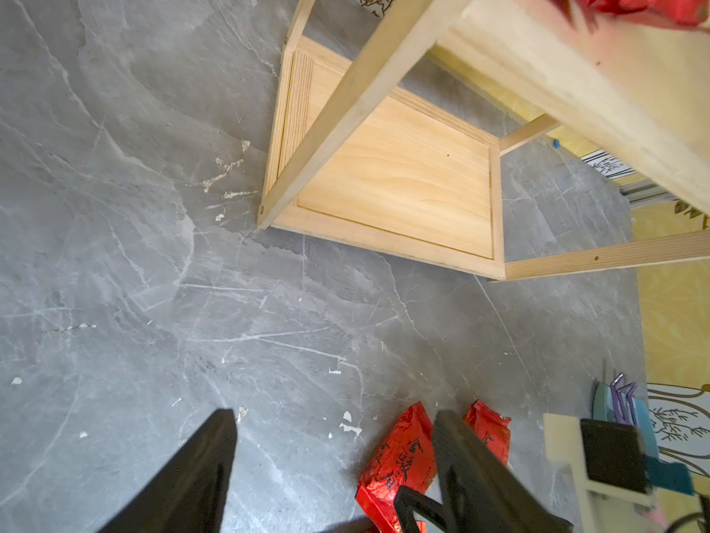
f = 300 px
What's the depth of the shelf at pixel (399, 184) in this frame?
32.1 cm
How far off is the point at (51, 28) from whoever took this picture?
19.6 cm
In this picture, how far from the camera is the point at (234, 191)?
25.0 cm
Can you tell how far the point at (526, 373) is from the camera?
41.5 cm
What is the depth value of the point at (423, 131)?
35.0 cm
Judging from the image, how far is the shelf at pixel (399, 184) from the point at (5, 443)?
35.2 cm
